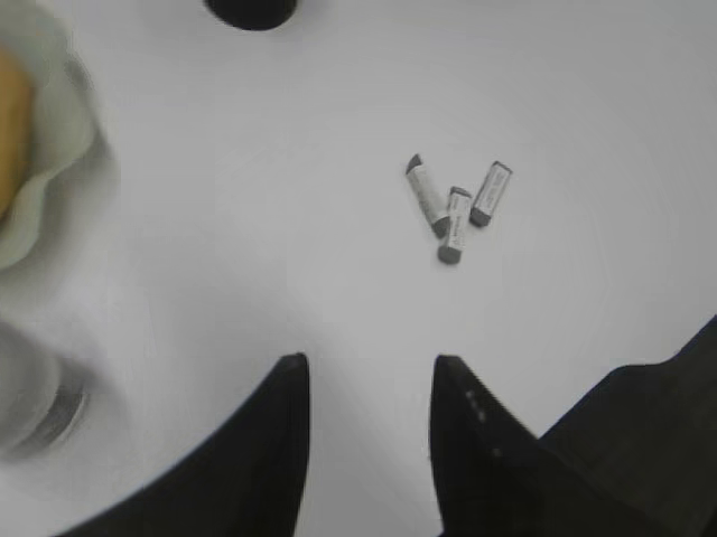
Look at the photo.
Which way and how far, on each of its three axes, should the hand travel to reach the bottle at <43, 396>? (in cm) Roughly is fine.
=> Left: 13 cm, down: 6 cm and forward: 9 cm
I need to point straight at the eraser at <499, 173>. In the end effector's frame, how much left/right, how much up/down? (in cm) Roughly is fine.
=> Right: 11 cm and down: 3 cm
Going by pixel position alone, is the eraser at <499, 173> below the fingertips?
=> No
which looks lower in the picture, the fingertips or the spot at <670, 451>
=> The spot at <670, 451>
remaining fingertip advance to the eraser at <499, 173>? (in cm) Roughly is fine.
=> ~33 cm
